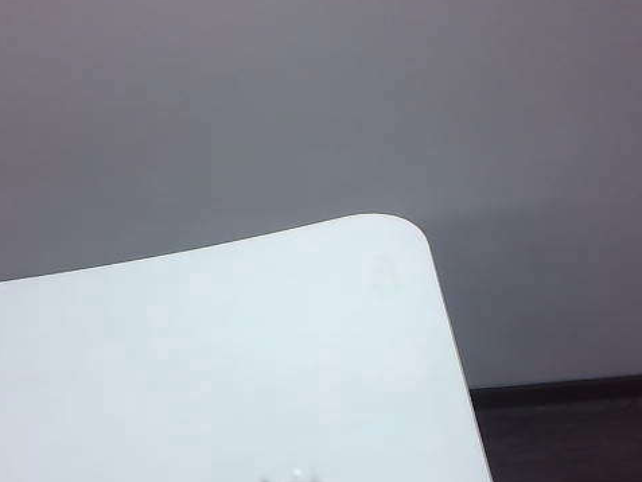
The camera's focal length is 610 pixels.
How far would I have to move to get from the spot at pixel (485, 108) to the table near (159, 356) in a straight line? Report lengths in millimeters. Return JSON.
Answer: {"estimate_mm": 547}
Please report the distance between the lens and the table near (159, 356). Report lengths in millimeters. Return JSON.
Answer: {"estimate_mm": 399}
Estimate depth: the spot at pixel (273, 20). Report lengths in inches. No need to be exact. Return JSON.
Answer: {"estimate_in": 28}
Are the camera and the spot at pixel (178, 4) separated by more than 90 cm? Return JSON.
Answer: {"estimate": false}
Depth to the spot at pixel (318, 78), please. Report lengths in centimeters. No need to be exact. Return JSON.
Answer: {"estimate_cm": 75}
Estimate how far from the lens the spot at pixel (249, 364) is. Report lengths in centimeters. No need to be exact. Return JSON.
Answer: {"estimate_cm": 38}
